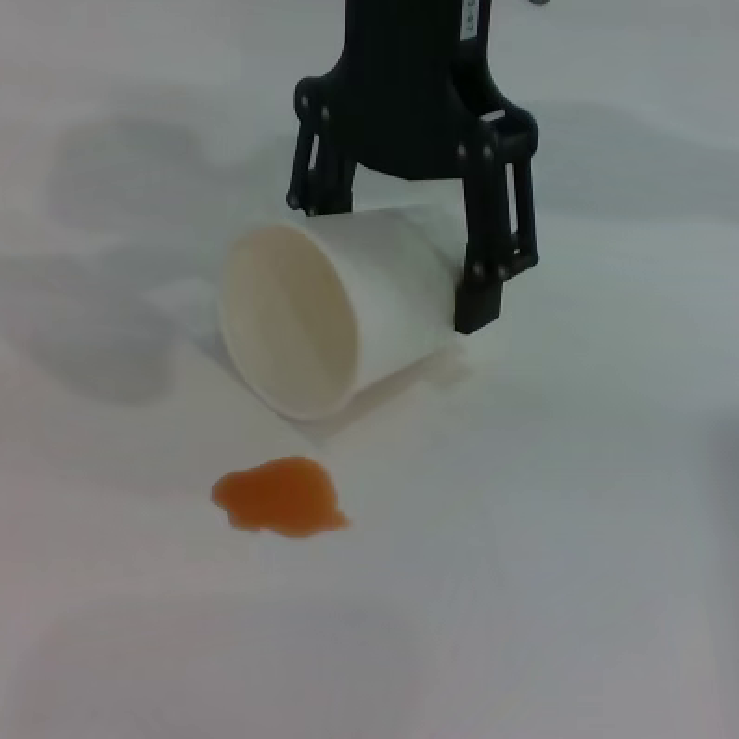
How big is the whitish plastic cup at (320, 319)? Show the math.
Physical size ≈ 8.4 cm
Edges: (219, 332), (455, 303)
Size in pixels = √((455 - 219)² + (332 - 303)²) = 238 px
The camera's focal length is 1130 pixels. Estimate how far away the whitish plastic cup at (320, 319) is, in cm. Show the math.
Distance = focal length × physical size / size in pixels = 1130 × 8.4 / 238 = 39.9 cm
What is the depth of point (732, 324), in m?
0.47
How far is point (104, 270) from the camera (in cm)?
45.2
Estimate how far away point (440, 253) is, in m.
0.39
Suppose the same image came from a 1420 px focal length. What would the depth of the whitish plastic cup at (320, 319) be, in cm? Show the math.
Distance = focal length × physical size / size in pixels = 1420 × 8.4 / 238 = 50.1 cm
